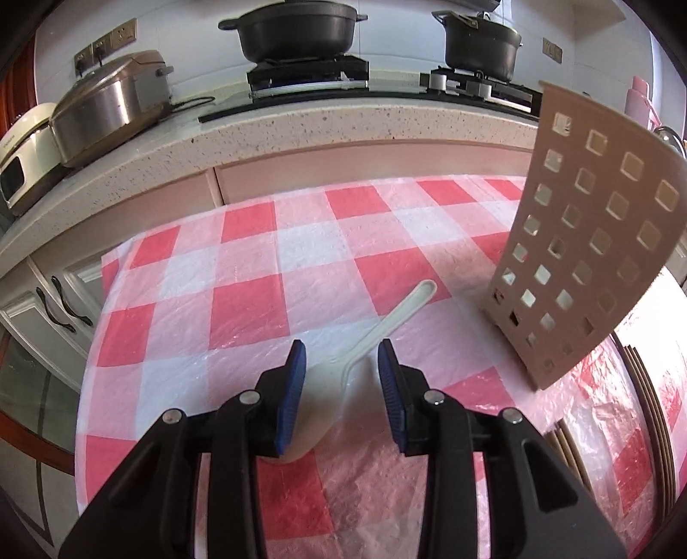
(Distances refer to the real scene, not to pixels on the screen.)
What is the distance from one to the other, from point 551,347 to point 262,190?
29.8cm

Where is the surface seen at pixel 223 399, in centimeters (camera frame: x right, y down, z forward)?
(-6.7, 6.5, 12.8)

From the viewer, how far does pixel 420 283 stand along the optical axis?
0.597ft

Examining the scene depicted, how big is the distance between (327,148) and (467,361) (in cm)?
23.8

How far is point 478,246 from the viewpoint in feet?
0.701

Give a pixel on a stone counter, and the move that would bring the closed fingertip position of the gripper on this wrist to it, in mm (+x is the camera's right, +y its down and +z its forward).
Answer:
(300, 128), offset (-40, -183, 91)

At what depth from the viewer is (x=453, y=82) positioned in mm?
463

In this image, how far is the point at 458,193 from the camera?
28.2 centimetres

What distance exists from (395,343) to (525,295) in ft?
0.266

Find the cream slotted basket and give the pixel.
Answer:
[579, 257]

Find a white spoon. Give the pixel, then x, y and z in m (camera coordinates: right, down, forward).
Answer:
(386, 323), at (0.027, 0.024, 0.159)

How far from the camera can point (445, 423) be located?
0.065 meters

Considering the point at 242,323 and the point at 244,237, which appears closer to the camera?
the point at 242,323

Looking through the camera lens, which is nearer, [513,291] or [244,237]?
[513,291]

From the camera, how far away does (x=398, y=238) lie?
0.222 metres

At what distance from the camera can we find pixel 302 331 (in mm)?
160

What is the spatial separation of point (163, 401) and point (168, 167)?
0.215 m

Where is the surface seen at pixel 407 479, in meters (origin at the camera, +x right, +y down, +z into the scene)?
(0.031, 0.093, 0.098)

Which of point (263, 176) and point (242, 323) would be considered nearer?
point (242, 323)

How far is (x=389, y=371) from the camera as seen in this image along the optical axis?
0.326 feet
